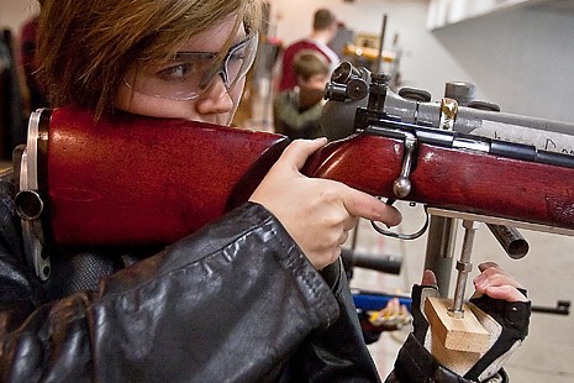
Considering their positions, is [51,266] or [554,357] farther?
[554,357]

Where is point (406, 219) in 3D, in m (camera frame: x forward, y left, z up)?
(3.43, -0.72, -0.17)

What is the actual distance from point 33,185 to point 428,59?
19.6 feet

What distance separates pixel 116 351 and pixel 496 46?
7.97ft

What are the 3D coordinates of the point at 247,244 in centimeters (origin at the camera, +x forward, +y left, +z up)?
(53, 4, -5)

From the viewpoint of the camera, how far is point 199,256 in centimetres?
53

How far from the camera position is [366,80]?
29.0 inches

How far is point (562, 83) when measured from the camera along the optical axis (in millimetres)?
1315

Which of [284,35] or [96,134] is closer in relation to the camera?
[96,134]

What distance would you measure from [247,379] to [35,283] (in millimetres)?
308

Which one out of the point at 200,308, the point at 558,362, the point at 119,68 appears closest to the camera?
the point at 200,308

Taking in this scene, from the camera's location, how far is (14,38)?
211 inches

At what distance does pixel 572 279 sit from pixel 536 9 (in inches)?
47.4

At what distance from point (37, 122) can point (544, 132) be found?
60 centimetres

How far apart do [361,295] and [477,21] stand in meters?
3.16

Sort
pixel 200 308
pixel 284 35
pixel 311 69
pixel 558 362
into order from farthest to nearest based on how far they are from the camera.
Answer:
pixel 284 35 > pixel 311 69 > pixel 558 362 > pixel 200 308

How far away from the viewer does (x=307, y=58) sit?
3132 mm

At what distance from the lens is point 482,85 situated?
127 centimetres

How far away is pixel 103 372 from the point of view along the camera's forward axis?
49 cm

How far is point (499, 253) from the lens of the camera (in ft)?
7.20

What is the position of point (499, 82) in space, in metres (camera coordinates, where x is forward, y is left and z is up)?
(1.54, -0.58, 0.30)

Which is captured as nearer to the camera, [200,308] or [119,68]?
[200,308]

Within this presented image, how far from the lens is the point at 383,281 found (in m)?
2.95
